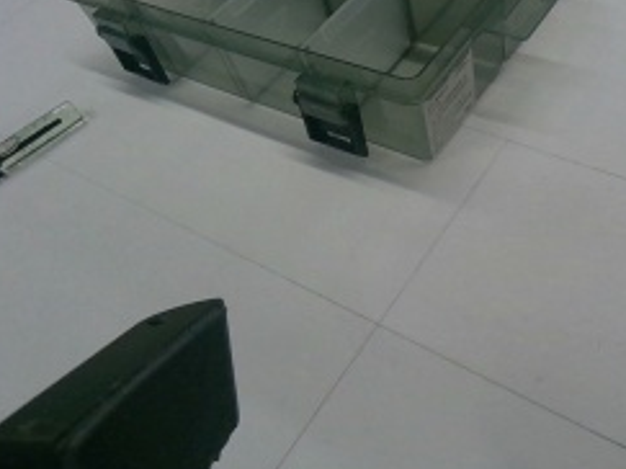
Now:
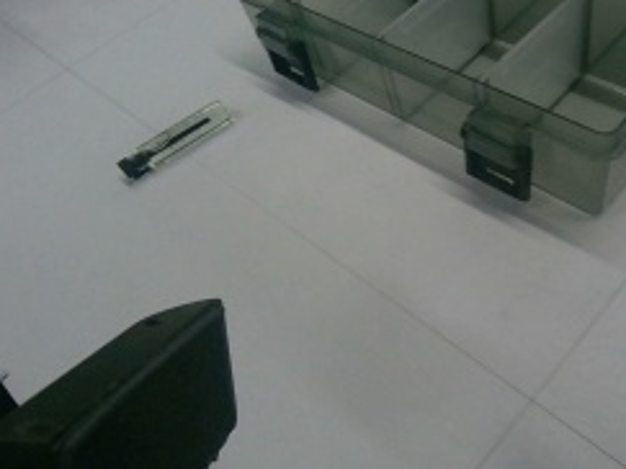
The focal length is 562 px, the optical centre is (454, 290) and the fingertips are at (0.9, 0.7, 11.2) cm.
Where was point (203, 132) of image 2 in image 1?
[56, 133]
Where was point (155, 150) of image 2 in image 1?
[5, 155]
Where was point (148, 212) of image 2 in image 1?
[3, 214]
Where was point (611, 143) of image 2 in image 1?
[420, 87]
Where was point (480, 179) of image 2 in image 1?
[323, 142]
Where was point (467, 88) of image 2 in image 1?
[291, 57]
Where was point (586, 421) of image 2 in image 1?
[426, 334]
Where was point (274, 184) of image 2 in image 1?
[131, 173]
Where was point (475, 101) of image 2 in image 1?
[301, 68]
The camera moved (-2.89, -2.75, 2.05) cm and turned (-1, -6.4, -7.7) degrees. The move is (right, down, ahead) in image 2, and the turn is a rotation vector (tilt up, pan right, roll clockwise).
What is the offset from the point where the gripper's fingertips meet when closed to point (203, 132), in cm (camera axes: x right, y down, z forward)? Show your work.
In image 1: (56, 133)
Lens distortion: small
With the camera's turn undone = (56, 133) rotated by (1, 6.4, 7.7) degrees = (165, 88)
Shift in y = 88 - 132 = -44 px
Pixels from centre = 88 - 290 = -202 px
Depth = (focal length · move down - pixels from centre · move ahead) / shift = (562 · (-2.75) - (-202) · 2.05) / (-44) = (-1545.5 - (-414.1)) / (-44) = -1131.4 / (-44) = 25.7 cm
Right of the camera = (x - centre x) · depth / focal length = (203 - 454) · 25.7 / 562 = -11.5 cm
Down from the camera = (y - centre y) · depth / focal length = (132 - 290) · 25.7 / 562 = -7.2 cm
Offset = (right, down, depth) - fingertips = (-11.5, -7.2, 25.7) - (0.9, 0.7, 11.2) = (-12.4, -7.9, 14.5) cm
Between the fingers? no
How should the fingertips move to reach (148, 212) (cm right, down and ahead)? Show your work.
In image 1: (3, 214)
Lens distortion: small
With the camera's turn undone = (3, 214) rotated by (1, 6.4, 7.7) degrees = (110, 159)
Shift in y = 159 - 212 = -53 px
Pixels from centre = 159 - 290 = -131 px
Depth = (focal length · move down - pixels from centre · move ahead) / shift = (562 · (-2.75) - (-131) · 2.05) / (-53) = (-1545.5 - (-268.55)) / (-53) = -1276.95 / (-53) = 24.1 cm
Right of the camera = (x - centre x) · depth / focal length = (148 - 454) · 24.1 / 562 = -13.1 cm
Down from the camera = (y - centre y) · depth / focal length = (212 - 290) · 24.1 / 562 = -3.3 cm
Offset = (right, down, depth) - fingertips = (-13.1, -3.3, 24.1) - (0.9, 0.7, 11.2) = (-14.0, -4.0, 12.9) cm
Between the fingers? no
